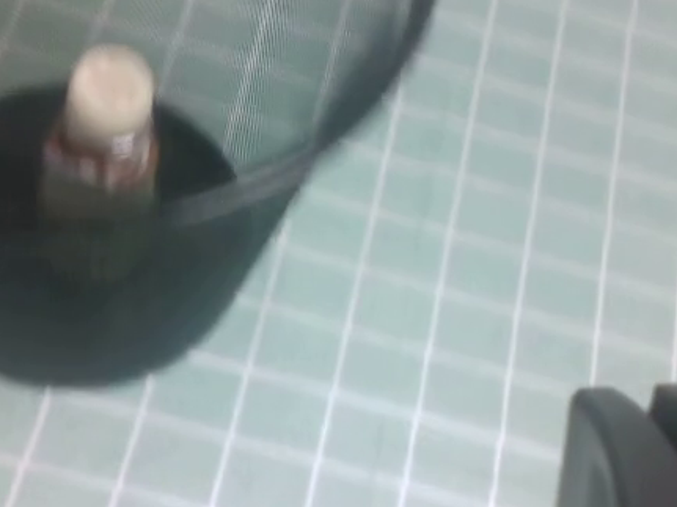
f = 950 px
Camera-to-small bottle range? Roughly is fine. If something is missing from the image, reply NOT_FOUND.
about 17 in
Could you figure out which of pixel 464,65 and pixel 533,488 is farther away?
pixel 464,65
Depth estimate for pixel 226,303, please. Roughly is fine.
about 20 in
